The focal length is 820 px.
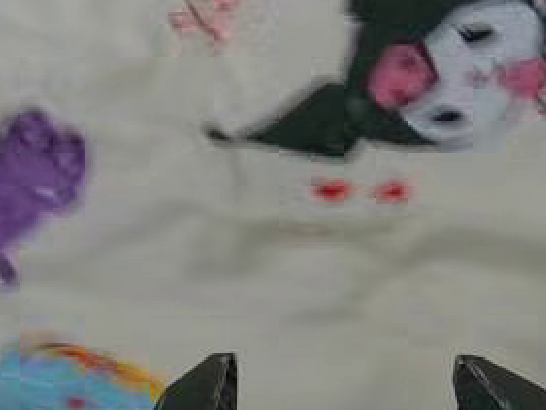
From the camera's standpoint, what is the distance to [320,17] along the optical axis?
1.862 feet

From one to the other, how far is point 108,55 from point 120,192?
0.13 m

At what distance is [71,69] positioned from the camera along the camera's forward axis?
0.56 meters

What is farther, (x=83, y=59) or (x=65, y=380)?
(x=83, y=59)

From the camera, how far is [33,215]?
0.49m

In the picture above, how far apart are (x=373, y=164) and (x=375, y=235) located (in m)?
0.06

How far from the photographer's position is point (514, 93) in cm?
48.1

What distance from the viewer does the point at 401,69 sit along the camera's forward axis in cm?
52.0

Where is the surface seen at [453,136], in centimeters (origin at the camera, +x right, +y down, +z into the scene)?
(10.2, -3.8, 47.7)

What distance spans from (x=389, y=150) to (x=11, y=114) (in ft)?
0.79

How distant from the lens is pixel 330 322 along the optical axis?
41.5 centimetres

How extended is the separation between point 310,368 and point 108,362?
4.02 inches

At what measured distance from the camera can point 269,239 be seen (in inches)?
17.56

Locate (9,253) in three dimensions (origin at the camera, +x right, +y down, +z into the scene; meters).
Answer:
(-0.153, 0.029, 0.485)

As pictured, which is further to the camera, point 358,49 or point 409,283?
point 358,49

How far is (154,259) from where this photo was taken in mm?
454

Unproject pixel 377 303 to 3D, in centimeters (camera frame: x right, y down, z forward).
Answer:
(5.2, 5.0, 41.8)

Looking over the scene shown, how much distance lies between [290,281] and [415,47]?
184mm

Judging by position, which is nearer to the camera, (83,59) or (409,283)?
(409,283)

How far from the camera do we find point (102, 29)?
591 millimetres

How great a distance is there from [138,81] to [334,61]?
12.8 cm
